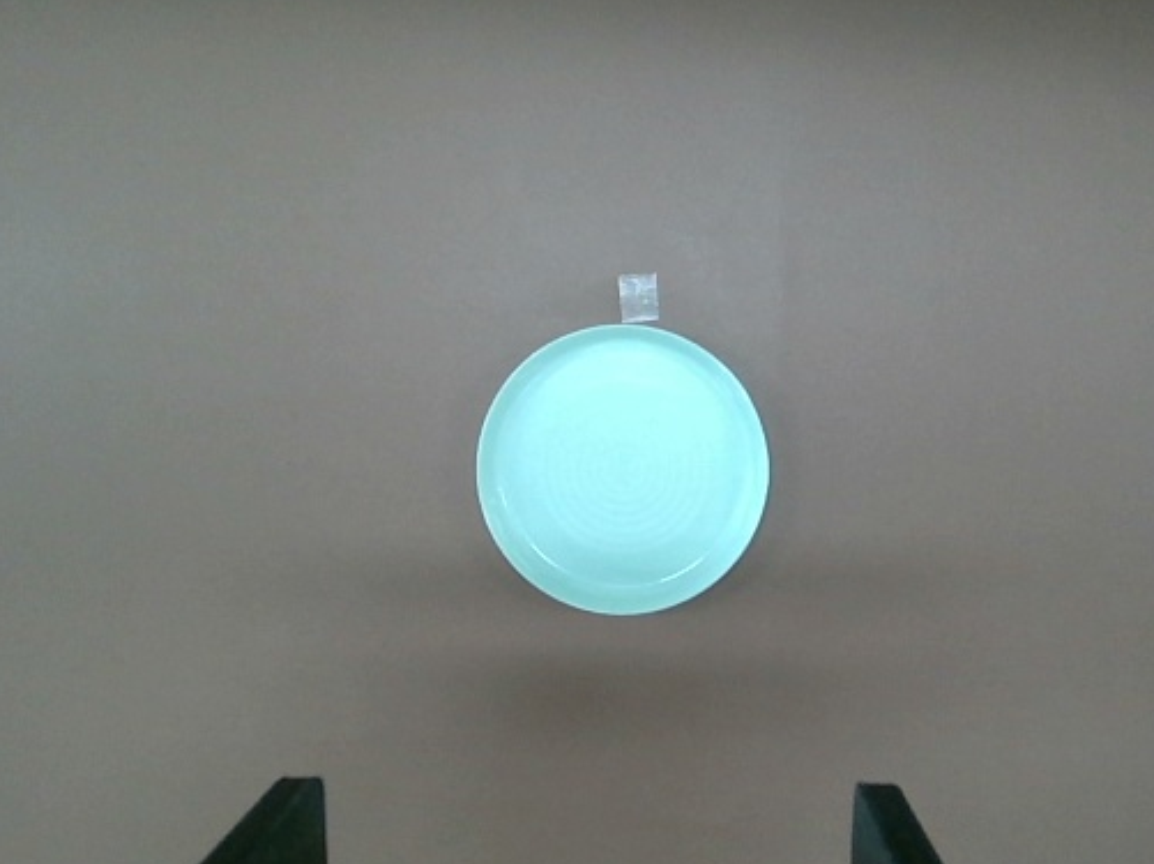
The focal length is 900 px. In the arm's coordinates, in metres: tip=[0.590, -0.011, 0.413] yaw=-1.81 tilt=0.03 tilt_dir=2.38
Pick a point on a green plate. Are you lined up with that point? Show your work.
Green plate: pixel (623, 452)
Spot straight below the gripper: (640, 487)
Offset right in the picture ≈ -0.011 m
Offset up in the picture ≈ 0.023 m
Picture right, in the arm's axes = (cos(yaw), sin(yaw)) = (cos(-1.81), sin(-1.81)) = (-0.237, -0.972)
Picture up, in the arm's axes = (-sin(yaw), cos(yaw)) = (0.972, -0.237)
Move = offset right · picture right + offset up · picture up = -0.011 · (-0.237, -0.972) + 0.023 · (0.972, -0.237) = (0.025, 0.005) m
New position = tip + move = (0.590, -0.011) + (0.025, 0.005) = (0.615, -0.006) m
Length of the move = √(0.025² + 0.005²) = 0.025 m
Lined up (within 0.02 m)? 0.025 ≥ 0.02, so no
